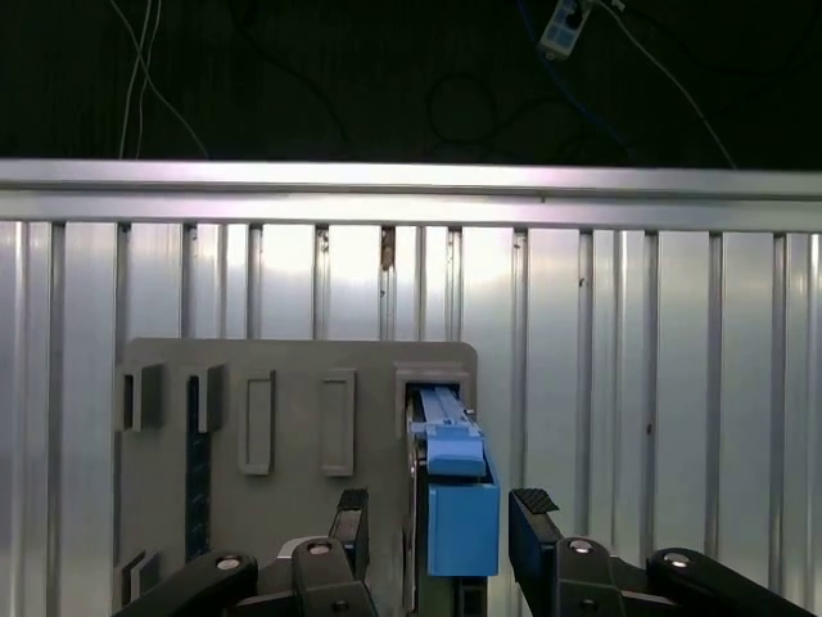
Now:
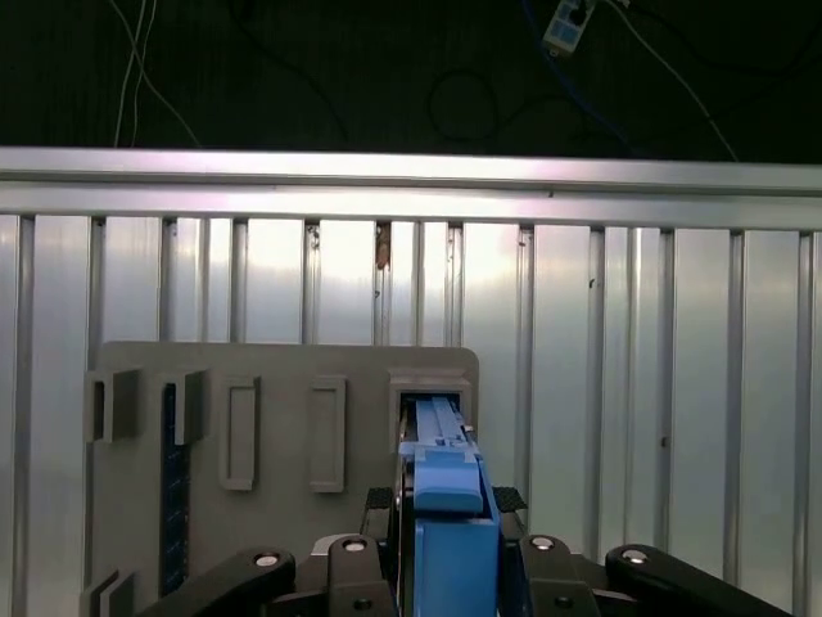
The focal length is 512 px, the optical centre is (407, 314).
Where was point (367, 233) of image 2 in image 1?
[373, 237]
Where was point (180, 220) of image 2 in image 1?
[200, 226]
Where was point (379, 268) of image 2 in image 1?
[384, 269]
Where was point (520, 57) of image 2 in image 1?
[518, 60]
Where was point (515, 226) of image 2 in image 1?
[510, 230]
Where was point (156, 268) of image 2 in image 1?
[177, 270]
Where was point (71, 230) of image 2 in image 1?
[99, 236]
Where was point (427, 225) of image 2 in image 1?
[428, 229]
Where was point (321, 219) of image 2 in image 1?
[330, 224]
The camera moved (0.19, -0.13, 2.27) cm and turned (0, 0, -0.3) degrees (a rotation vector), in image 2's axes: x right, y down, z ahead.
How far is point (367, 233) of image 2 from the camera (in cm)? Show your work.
Match in image 1: (373, 237)
Lens distortion: small
Without the rotation = (373, 237) rotated by (0, 0, 0.3) degrees = (373, 237)
Disparity in x = 373 − 367 = 6 px, too small to triangulate
Depth by eye ≈ 28.4 cm
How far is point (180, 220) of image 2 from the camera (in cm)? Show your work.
Match in image 1: (200, 226)
Lens distortion: small
Without the rotation = (200, 226) rotated by (0, 0, 0.3) degrees = (200, 225)
Disparity in x = 200 − 180 = 20 px
Pixels from centre = 200 − 407 = -207 px
Depth = (focal length × move right − pixels from centre × move ahead) / disparity = (512 × 0.19 − (-207) × 2.27) / 20 = (97.28 − (-469.89)) / 20 = 567.17 / 20 = 28.4 cm
